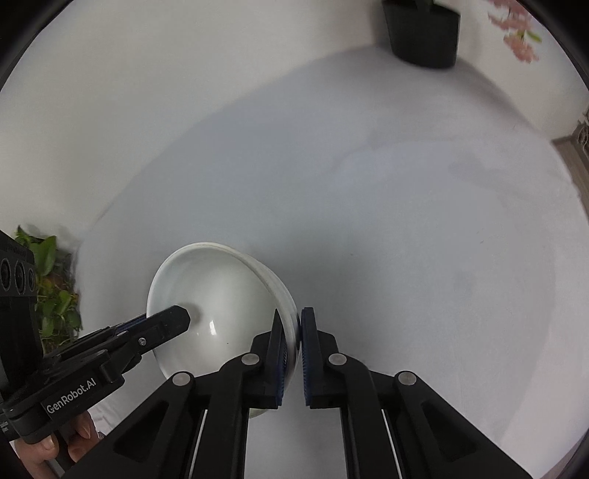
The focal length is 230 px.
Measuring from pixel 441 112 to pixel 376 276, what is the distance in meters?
0.13

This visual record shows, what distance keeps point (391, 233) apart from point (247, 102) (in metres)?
0.19

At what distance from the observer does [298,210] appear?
14.0 centimetres

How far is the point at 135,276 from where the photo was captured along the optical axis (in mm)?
206

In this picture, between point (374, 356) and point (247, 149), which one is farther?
point (247, 149)

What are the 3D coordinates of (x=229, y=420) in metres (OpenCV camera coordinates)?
(-0.018, 0.046, 0.047)

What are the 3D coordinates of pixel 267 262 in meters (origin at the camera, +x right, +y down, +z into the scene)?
(-0.017, 0.005, 0.141)

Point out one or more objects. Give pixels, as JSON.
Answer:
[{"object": "black pot", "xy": [423, 33]}, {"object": "green leafy plant", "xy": [55, 290]}]

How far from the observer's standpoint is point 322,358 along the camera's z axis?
0.08 m

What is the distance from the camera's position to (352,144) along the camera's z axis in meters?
0.13

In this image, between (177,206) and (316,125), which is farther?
(177,206)

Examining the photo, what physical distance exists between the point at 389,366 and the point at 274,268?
88 mm

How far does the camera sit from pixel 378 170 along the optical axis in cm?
12.3

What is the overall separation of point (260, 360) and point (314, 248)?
0.07 m

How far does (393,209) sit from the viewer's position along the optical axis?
0.381ft

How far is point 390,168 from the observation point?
0.12 metres

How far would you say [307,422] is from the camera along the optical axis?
0.361 feet

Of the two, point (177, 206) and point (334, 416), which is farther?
point (177, 206)
